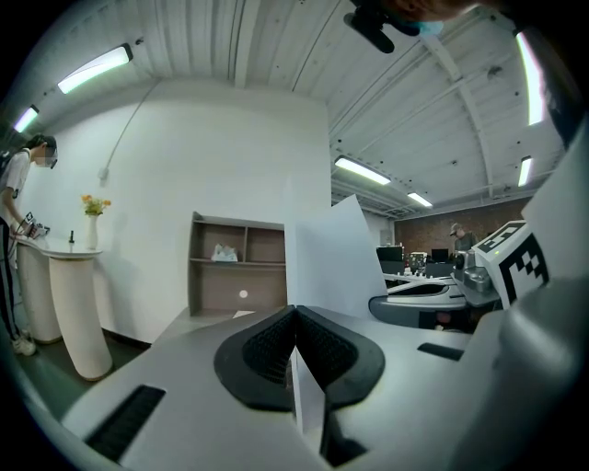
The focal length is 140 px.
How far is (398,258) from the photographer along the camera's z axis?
2.226 metres

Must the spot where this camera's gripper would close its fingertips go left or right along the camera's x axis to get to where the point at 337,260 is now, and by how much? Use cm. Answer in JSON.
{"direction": "right", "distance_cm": 4.1}

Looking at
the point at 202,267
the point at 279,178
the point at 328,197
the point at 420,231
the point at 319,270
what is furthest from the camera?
the point at 420,231

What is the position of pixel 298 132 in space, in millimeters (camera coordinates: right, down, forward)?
(45, -970, 1095)

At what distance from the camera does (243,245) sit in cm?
88.3

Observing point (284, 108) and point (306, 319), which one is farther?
point (284, 108)

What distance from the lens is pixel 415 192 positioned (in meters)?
2.494

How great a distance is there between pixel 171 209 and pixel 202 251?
1.202 ft

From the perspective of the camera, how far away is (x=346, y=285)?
149mm

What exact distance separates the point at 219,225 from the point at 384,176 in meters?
2.559

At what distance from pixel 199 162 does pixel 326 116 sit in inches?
54.62

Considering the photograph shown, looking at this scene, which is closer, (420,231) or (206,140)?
(206,140)

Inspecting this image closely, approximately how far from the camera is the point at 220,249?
27.94 inches

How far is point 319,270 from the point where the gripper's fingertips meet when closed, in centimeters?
4.8

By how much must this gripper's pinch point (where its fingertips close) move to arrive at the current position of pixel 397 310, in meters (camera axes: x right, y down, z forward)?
(0.096, 0.020, 0.001)

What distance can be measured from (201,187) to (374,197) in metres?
3.904

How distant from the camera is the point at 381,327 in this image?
0.060 meters

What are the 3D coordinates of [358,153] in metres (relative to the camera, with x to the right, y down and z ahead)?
(1.147, -1.498, 2.111)

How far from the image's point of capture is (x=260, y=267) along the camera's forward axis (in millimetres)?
909

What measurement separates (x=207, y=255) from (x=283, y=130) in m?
1.187

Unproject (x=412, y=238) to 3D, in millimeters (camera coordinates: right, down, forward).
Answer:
(4169, 46, 3994)

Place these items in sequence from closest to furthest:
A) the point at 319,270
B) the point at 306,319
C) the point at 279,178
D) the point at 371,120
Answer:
1. the point at 306,319
2. the point at 319,270
3. the point at 279,178
4. the point at 371,120

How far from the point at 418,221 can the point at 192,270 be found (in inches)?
232.40

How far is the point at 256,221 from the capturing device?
90.9cm

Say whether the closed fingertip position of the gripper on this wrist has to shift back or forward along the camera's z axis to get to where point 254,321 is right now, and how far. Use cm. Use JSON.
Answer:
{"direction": "back", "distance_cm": 3.0}

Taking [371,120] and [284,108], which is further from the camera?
[371,120]

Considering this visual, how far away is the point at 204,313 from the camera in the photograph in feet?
2.297
